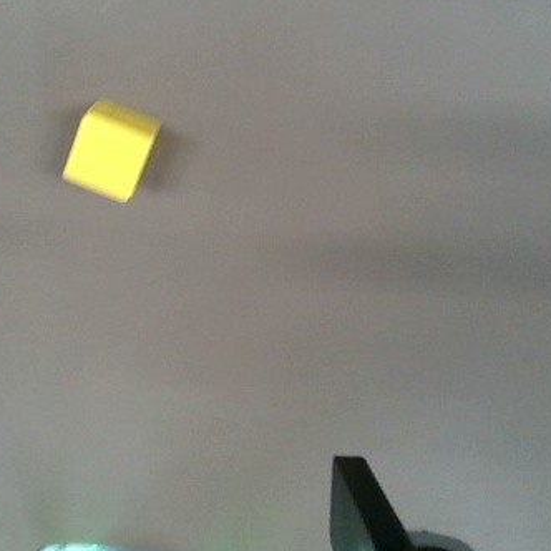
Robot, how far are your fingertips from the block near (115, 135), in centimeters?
31.0cm.
